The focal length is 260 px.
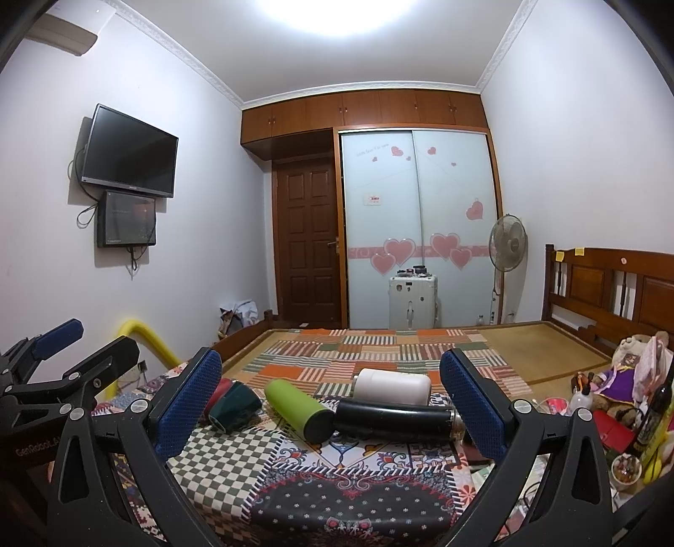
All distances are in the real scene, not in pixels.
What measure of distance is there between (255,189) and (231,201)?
0.555 metres

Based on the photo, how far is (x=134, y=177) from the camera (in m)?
1.051

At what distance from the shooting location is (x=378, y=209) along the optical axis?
2247 millimetres

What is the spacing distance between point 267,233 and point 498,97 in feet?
9.599

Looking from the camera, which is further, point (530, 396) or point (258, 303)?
point (258, 303)

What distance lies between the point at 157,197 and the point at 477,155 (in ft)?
8.699

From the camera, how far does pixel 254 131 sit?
2.325 m

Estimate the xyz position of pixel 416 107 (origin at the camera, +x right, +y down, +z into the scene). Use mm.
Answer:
(838, -1650, 2006)

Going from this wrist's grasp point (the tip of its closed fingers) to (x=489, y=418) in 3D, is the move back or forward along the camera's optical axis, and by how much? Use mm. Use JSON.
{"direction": "back", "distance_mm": 65}

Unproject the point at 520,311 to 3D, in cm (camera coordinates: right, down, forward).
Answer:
(158.1, 26.7, 172.5)

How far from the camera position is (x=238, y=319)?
2.052 meters

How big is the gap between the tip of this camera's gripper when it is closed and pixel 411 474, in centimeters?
29.1

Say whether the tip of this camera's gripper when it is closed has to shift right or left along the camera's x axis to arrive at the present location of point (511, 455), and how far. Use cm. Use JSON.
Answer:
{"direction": "right", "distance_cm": 4.6}

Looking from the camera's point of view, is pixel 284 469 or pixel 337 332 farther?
pixel 337 332

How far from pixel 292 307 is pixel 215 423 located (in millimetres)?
2751

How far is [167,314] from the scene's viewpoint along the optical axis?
144.3 cm

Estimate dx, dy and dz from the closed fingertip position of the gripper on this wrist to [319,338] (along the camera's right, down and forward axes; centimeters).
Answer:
(-6.0, 29.8, 131.3)

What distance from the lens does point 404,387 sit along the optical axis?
1.309ft

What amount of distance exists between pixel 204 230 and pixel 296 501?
6.625 feet

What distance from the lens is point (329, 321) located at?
2993 millimetres

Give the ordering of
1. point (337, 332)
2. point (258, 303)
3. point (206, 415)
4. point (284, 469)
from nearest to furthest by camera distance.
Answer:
point (284, 469) < point (206, 415) < point (337, 332) < point (258, 303)

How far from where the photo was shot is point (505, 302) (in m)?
1.928

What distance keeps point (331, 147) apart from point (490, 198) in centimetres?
177.3

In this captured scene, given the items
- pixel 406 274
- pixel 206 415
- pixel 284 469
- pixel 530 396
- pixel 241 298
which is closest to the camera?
pixel 284 469

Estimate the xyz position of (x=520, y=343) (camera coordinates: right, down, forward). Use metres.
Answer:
(0.986, 0.333, 1.056)

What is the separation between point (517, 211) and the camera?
1686 millimetres

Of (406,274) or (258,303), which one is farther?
(258,303)
